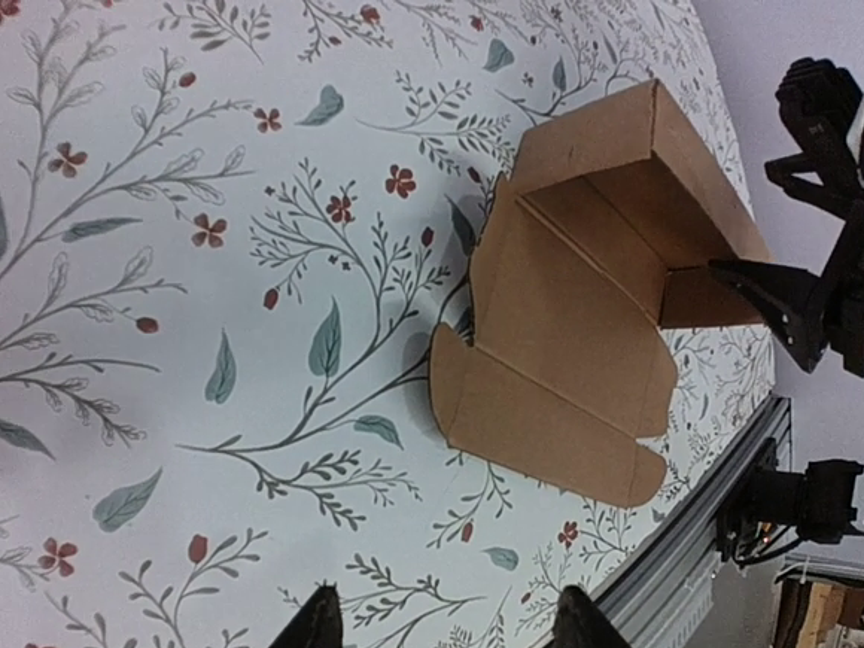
(1) Compute the distance from the fingertips to the box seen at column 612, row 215. (Unit: inches) Round it. Answer in JSON.
Solution: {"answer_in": 11}
